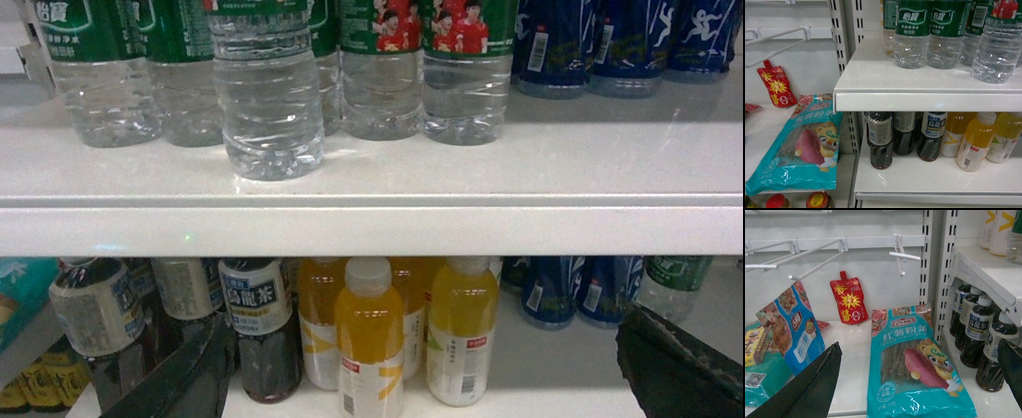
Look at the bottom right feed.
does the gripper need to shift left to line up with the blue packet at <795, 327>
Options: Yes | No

Yes

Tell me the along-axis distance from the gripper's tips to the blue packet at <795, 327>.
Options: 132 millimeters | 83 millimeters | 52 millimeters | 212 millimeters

212 millimeters

